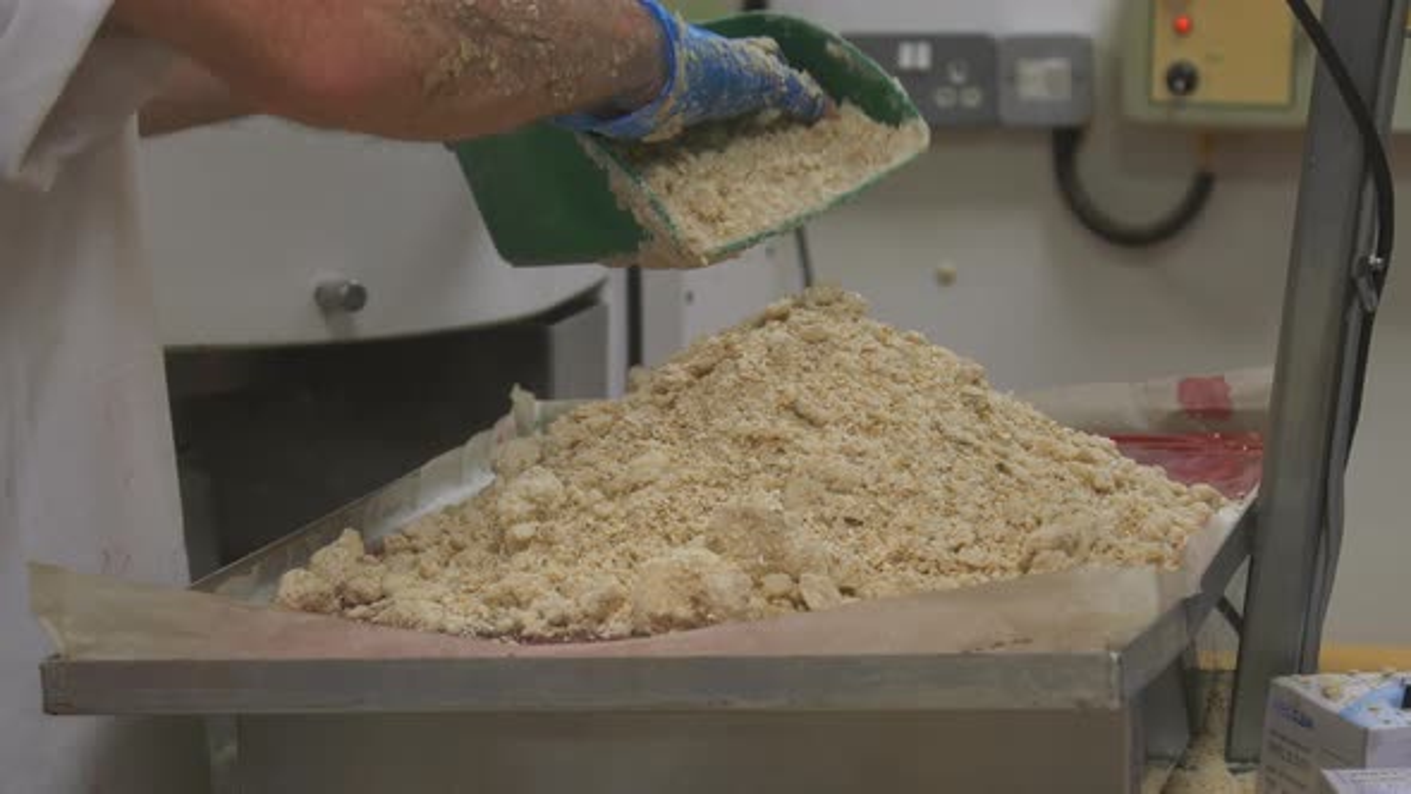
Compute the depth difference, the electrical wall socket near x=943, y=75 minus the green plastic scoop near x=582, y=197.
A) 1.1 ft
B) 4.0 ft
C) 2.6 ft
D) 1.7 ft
C
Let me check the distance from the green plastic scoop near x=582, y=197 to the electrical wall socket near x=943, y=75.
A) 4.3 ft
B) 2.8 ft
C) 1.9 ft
B
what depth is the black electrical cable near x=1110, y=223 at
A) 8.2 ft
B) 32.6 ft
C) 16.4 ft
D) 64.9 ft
A
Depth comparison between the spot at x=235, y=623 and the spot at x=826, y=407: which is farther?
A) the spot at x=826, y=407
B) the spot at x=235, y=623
A
